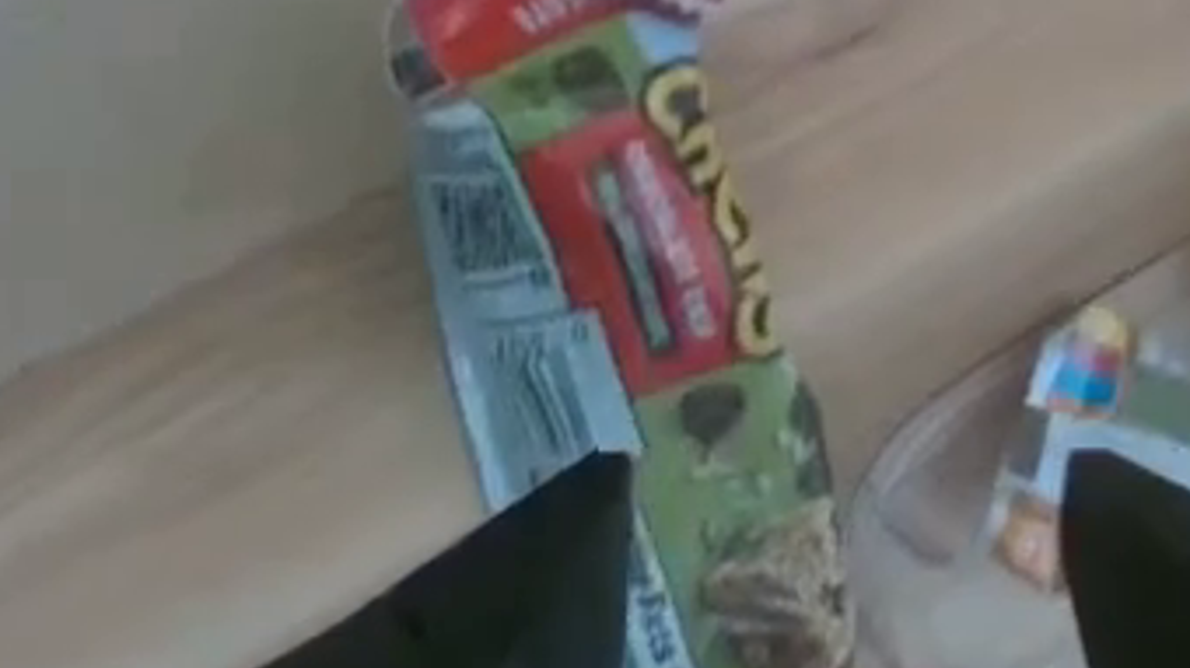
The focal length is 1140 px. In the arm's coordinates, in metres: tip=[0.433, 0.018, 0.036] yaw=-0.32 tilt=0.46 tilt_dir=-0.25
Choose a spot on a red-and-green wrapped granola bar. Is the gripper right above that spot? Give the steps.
Red-and-green wrapped granola bar: at (635, 421)
Spot straight below the gripper: (758, 415)
Offset right in the image ≈ -0.014 m
Offset up in the image ≈ 0.002 m
Image right, in the arm's axes = (cos(yaw), sin(yaw)) = (cos(-0.32), sin(-0.32)) = (0.949, -0.315)
Image up, in the arm's axes = (-sin(yaw), cos(yaw)) = (0.315, 0.949)
Move = offset right × image right + offset up × image up = -0.014 × (0.949, -0.315) + 0.002 × (0.315, 0.949) = (-0.013, 0.006) m
New position = tip + move = (0.433, 0.018) + (-0.013, 0.006) = (0.420, 0.024) m
Distance to move = √((-0.013)² + 0.006²) = 0.014 m
Lined up (within 0.02 m)? 0.014 < 0.02, so yes
